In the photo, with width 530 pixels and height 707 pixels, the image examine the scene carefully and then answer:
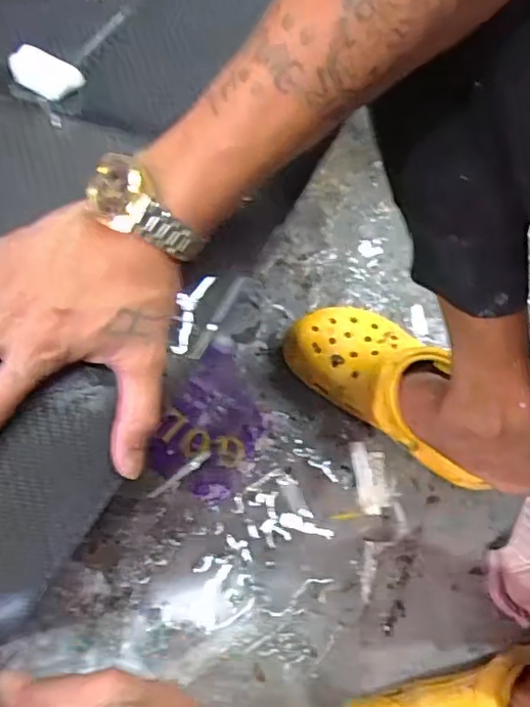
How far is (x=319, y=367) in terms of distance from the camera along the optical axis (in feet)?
1.995

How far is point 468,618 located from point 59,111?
1.768 ft

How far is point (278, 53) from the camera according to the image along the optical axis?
0.265m

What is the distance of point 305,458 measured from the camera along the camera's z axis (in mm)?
607

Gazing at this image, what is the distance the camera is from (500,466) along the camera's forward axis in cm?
51.5

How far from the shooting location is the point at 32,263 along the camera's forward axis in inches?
12.12

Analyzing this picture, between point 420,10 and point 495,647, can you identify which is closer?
point 420,10

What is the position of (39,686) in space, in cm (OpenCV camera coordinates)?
(-11.3, 16.6, 30.4)

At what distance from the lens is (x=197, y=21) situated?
1.424ft

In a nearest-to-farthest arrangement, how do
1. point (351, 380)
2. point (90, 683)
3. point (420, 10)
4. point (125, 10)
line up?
point (420, 10) → point (90, 683) → point (125, 10) → point (351, 380)

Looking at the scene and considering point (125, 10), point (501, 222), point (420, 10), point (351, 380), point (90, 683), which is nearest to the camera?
point (420, 10)

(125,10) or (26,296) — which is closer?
(26,296)

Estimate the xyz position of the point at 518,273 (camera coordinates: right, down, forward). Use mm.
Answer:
(176, -55, 409)

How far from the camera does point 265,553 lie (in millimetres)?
571

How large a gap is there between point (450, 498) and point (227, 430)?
23.5 centimetres

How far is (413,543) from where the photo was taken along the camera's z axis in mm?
579

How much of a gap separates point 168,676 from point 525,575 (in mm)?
324

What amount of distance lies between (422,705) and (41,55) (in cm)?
55.3

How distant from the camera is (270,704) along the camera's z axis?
515 millimetres

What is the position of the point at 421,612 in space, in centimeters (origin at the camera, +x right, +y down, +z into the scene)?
(14.4, 23.9, 55.5)

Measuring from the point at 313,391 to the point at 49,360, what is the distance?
1.228ft

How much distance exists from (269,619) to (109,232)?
39.7 cm
